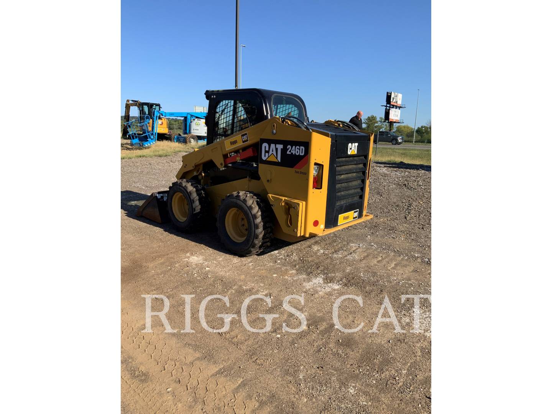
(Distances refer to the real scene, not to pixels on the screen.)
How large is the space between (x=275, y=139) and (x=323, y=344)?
288cm

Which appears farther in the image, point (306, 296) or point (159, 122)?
point (159, 122)

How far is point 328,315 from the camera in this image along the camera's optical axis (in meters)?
4.01

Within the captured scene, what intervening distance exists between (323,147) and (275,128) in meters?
0.78

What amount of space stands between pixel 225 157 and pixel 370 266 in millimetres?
2947

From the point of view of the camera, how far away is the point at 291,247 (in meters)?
6.02

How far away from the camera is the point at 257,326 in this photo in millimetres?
3754

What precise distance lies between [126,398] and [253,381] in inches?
36.8

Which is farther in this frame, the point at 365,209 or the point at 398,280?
the point at 365,209

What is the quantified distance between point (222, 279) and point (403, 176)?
7638 mm

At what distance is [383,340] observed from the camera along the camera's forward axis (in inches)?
141

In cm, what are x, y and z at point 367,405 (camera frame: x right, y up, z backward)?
(67, -145, -277)

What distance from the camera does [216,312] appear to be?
399cm

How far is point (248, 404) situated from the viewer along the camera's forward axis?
9.00ft

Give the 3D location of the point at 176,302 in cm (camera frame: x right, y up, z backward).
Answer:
(-109, -105, -419)

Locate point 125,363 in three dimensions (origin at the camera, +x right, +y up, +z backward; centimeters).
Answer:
(-124, -129, -314)

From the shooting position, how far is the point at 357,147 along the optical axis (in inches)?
219

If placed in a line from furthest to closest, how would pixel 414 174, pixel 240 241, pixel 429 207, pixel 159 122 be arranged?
pixel 159 122 → pixel 414 174 → pixel 429 207 → pixel 240 241

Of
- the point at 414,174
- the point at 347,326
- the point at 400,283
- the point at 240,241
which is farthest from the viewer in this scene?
the point at 414,174

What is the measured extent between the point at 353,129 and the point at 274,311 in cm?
342

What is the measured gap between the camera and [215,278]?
486 centimetres

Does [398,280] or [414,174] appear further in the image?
[414,174]

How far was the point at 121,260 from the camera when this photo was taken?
5297mm
